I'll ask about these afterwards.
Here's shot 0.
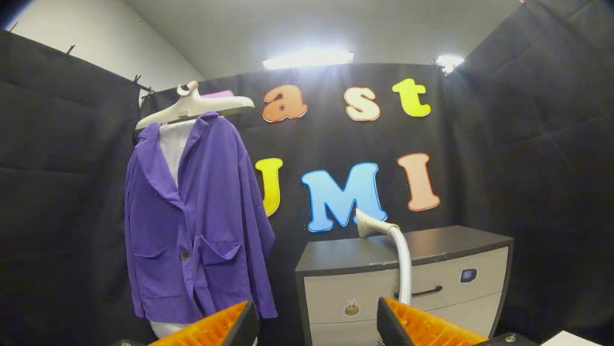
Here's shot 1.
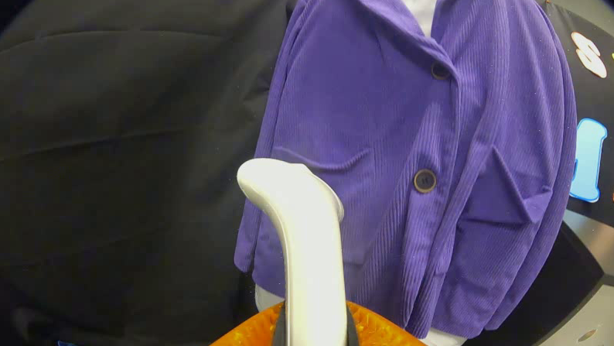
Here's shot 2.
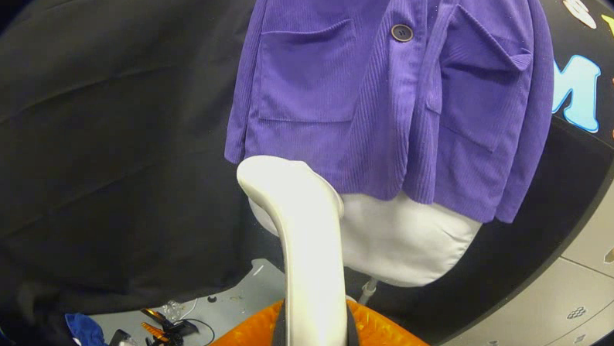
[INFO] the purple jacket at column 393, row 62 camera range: 19.1 centimeters
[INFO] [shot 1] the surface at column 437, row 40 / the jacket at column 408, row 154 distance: 15.1 centimeters
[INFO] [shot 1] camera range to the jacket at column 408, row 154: 21.5 centimeters
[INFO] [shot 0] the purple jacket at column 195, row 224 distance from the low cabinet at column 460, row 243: 62.1 centimeters
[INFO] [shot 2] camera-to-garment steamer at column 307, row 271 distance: 11.4 centimeters
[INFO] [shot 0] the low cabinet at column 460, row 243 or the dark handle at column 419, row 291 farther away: The low cabinet
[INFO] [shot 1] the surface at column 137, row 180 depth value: 64.1 centimeters
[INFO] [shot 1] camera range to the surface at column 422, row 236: 18.9 centimeters
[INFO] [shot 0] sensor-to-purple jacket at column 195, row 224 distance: 50.9 centimeters
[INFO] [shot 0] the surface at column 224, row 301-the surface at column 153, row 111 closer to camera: The surface at column 224, row 301
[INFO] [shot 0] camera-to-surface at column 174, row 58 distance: 244.4 centimeters
